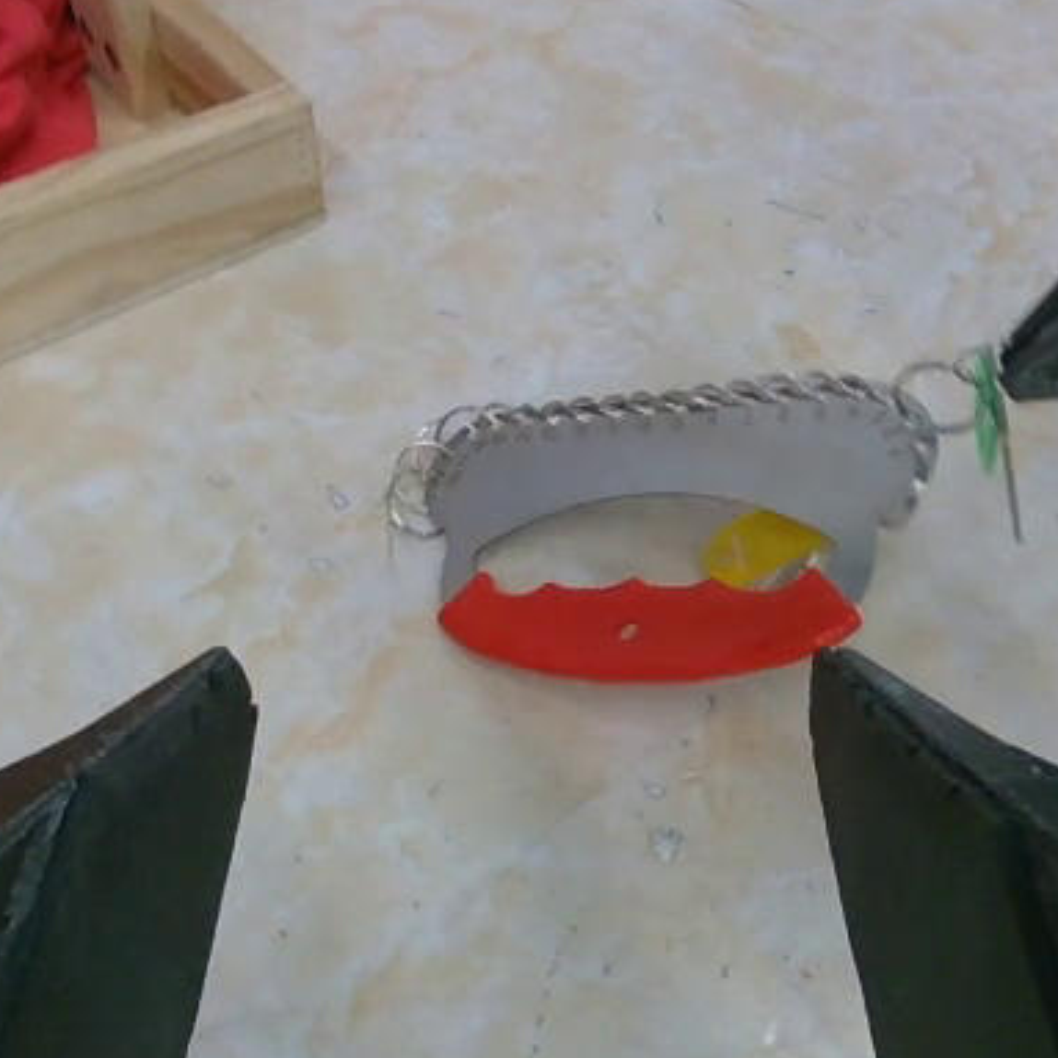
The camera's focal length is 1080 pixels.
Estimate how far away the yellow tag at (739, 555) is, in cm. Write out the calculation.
Real span ≈ 3.2 cm
Edges: (705, 573), (802, 525)
Apparent span = sqrt((802 - 705)^2 + (573 - 525)^2) = 108 px
Distance = focal length * real span / apparent span = 1080 * 3.2 / 108 = 32.0 cm
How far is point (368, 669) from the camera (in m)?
0.30
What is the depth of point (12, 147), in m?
0.39
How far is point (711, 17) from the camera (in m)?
0.52
